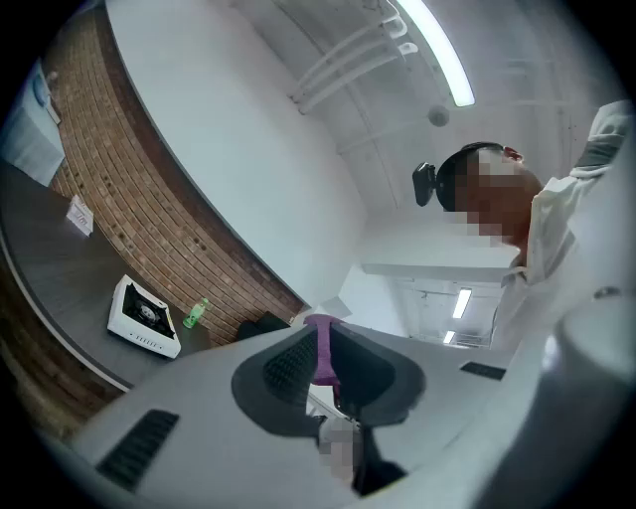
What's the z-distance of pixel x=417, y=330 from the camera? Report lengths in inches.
169.5 in

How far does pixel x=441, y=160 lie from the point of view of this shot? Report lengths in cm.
131.8 cm

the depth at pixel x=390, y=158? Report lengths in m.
1.621 m

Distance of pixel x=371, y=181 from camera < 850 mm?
no

